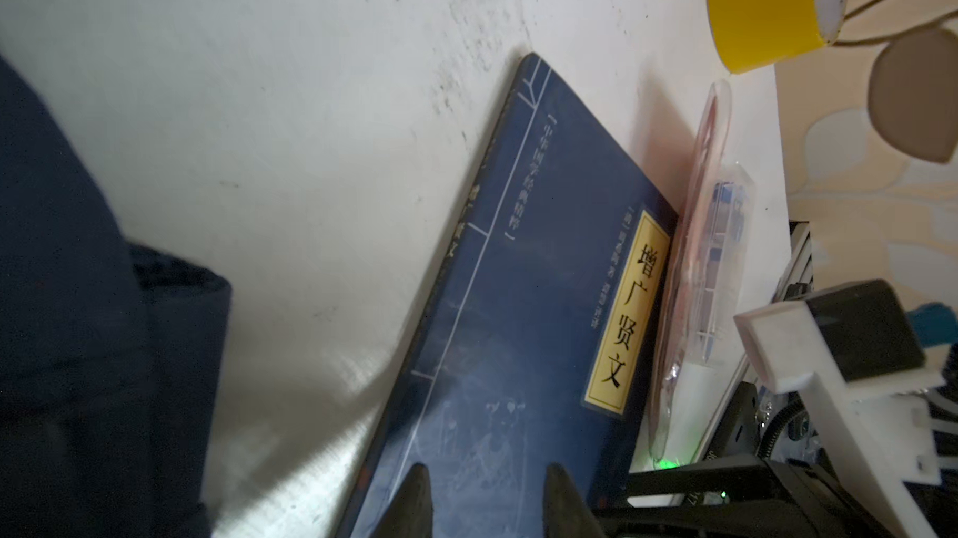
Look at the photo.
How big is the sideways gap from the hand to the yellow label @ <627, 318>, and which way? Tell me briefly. Approximately 6.9 centimeters to the right.
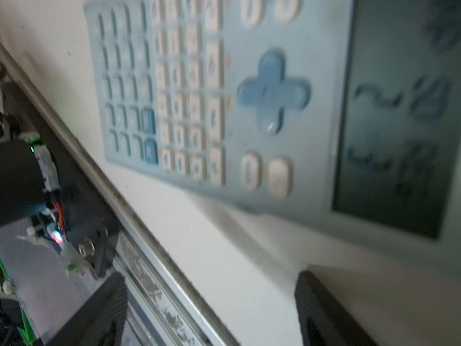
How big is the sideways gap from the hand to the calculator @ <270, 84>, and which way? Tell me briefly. Approximately 1.9 centimeters to the right.
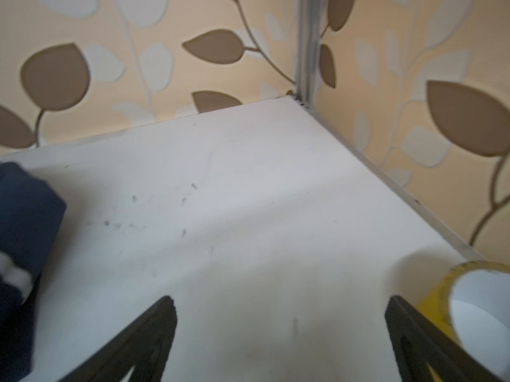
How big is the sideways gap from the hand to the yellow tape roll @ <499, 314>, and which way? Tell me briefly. Approximately 16.7 centimeters to the right.
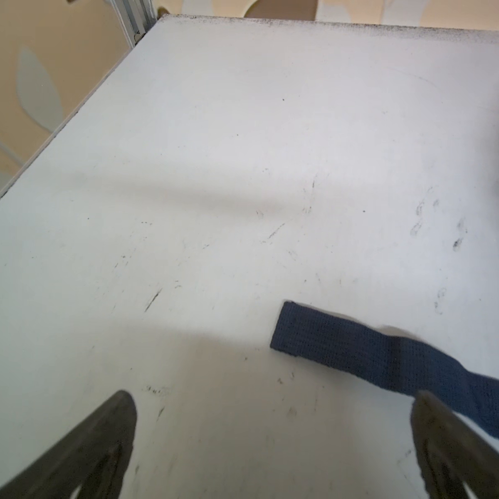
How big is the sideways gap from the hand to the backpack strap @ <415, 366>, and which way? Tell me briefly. Approximately 6.7 centimeters to the right.
